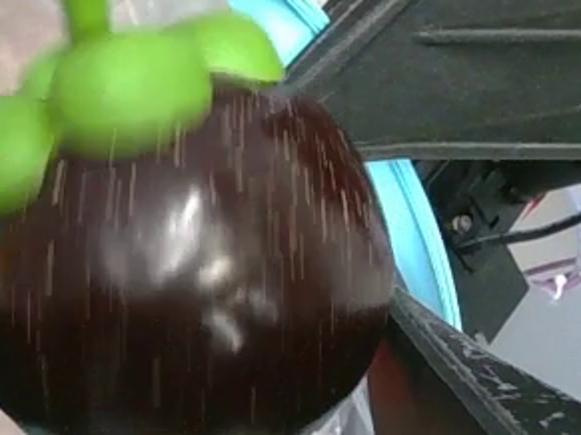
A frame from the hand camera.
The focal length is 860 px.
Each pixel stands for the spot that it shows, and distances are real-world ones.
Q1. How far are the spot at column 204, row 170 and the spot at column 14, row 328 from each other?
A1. Estimated: 3.3 centimeters.

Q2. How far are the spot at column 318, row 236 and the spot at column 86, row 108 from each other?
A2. Estimated: 3.5 centimeters.

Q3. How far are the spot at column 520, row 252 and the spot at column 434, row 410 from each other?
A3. Estimated: 53.9 centimeters.

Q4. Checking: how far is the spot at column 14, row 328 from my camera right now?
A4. That's 11.3 centimeters.

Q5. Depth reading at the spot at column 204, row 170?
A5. The camera is 11.2 centimeters from the spot at column 204, row 170.

